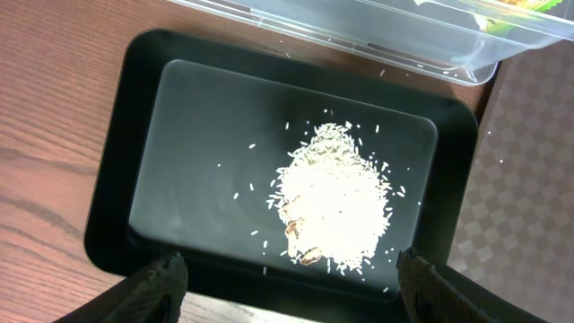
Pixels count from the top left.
the black bin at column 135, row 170 along-axis offset from the fingertips ... 5.9 in
the black bin left/right of gripper ... left
